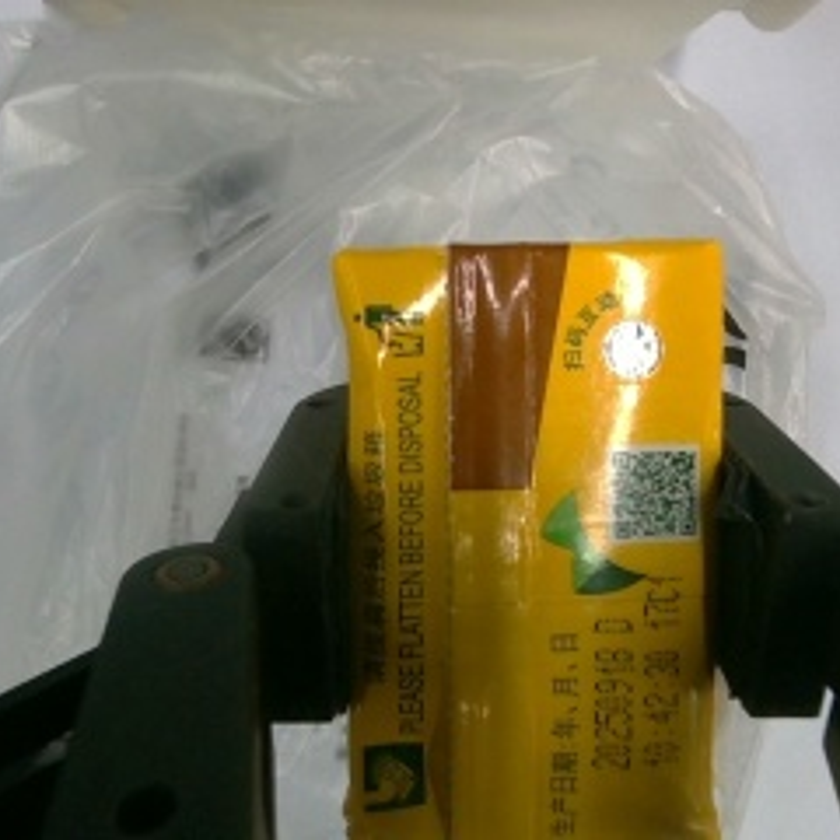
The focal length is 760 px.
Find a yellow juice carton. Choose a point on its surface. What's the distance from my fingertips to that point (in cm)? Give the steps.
Where the fingertips would meet: pixel (534, 463), depth ≈ 11.2 cm
Yellow juice carton: pixel (533, 428), depth ≈ 8.0 cm
Ahead = object depth - fingertip depth = 8.0 - 11.2 = -3.2 cm
Right of the fingertips ≈ -0.3 cm
Down from the fingertips ≈ -0.6 cm
Distance = √(ahead² + right² + down²) = √((-3.2)² + (-0.3)² + (-0.6)²) = 3.3 cm
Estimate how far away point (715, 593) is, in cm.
8.3
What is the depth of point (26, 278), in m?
0.183
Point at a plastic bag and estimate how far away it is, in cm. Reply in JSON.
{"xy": [194, 148], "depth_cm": 19.1}
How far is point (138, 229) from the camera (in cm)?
20.0
